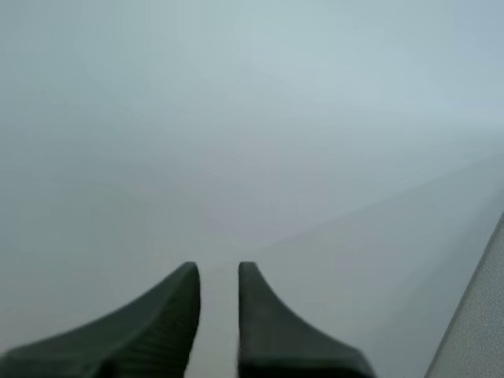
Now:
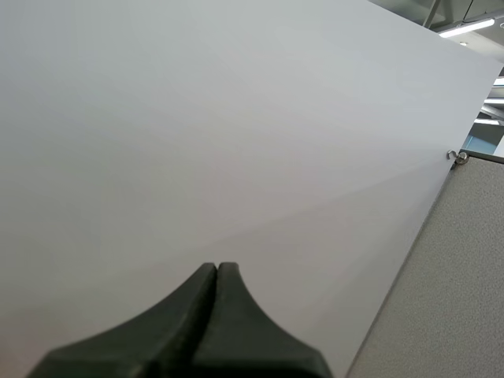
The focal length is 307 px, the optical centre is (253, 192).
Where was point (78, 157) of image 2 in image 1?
[101, 163]
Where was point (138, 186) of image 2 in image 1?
[166, 193]
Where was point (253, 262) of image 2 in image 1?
[298, 275]
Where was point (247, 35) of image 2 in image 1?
[281, 14]
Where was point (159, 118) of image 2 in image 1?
[186, 115]
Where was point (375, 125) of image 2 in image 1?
[434, 108]
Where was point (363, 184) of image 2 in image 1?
[422, 179]
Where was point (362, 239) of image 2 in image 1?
[424, 244]
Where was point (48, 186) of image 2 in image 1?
[71, 197]
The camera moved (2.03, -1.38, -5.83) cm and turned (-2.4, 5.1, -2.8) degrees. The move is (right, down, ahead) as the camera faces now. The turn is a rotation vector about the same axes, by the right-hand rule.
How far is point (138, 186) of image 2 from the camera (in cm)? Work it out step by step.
Match in image 1: (166, 193)
Lens distortion: small
Without the rotation = (166, 193) rotated by (2.4, -5.1, 2.8) degrees = (136, 175)
Parallax in y = 175 − 186 = -11 px
Pixels from centre = 175 − 192 = -17 px
Depth = (focal length × move down − pixels from centre × move ahead) ÷ parallax = (307 × (-1.38) − (-17) × (-5.83)) ÷ (-11) = (-423.66 − 99.11) ÷ (-11) = -522.77 ÷ (-11) = 47.5 cm
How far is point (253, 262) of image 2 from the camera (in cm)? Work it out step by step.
Match in image 1: (298, 275)
Lens distortion: small
Without the rotation = (298, 275) rotated by (2.4, -5.1, 2.8) degrees = (266, 262)
Parallax in x = 266 − 253 = 13 px
Pixels from centre = 266 − 253 = 13 px
Depth = (focal length × move right − pixels from centre × move ahead) ÷ parallax = (307 × 2.03 − 13 × (-5.83)) ÷ 13 = (623.21 − (-75.79)) ÷ 13 = 699 ÷ 13 = 53.8 cm
